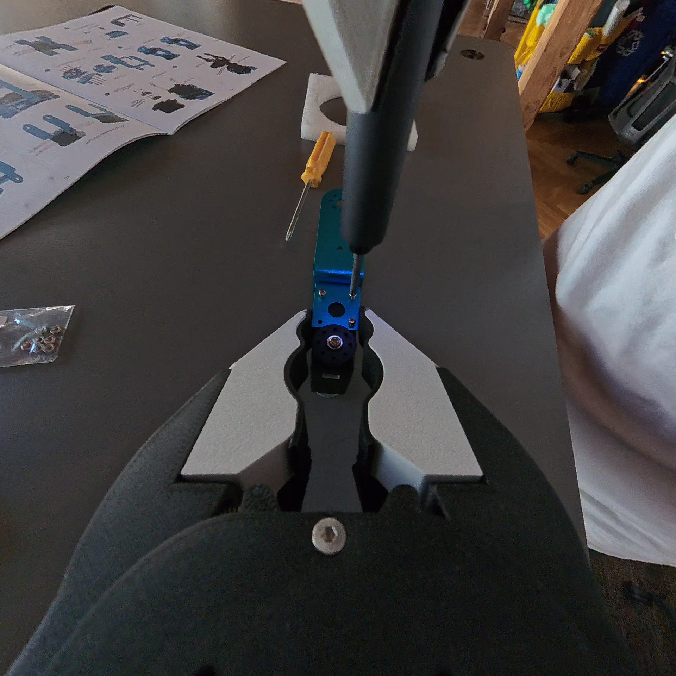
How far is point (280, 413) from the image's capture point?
0.08m

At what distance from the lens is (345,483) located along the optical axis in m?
0.14

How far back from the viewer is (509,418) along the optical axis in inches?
6.57

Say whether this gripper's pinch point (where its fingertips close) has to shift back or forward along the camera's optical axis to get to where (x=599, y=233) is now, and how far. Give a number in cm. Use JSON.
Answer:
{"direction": "forward", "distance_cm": 5.2}

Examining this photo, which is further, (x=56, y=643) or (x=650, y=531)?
(x=650, y=531)

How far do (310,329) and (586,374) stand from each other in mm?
214

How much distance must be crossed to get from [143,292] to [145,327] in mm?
29

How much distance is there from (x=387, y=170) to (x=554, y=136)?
3.51 m

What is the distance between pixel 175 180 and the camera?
245 mm

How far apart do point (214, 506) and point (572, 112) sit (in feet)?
13.02

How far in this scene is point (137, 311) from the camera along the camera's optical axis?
0.18m

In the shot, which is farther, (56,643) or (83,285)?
(83,285)

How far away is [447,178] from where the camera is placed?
0.900 ft

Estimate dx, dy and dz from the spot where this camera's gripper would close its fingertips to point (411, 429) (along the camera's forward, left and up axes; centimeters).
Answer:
(-7.9, -2.0, -3.8)

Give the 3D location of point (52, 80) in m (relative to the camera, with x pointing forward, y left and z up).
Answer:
(0.302, 0.304, 0.275)

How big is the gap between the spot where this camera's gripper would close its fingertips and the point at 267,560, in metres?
0.12

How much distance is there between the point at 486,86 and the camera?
0.38 m

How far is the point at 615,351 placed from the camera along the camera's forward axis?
0.628 ft

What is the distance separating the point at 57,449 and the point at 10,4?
65.1 centimetres

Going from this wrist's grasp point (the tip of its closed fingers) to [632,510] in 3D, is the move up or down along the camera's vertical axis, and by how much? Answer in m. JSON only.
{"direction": "down", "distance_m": 0.146}

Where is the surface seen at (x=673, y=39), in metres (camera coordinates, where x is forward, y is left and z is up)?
(2.289, -2.706, 2.408)

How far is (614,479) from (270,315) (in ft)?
0.93

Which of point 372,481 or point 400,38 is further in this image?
point 372,481

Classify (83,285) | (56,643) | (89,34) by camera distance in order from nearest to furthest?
(56,643)
(83,285)
(89,34)

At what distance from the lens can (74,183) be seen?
0.23 meters

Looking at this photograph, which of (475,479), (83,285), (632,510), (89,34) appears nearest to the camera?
(475,479)

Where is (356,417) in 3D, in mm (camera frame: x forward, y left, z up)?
(162, -10, -45)
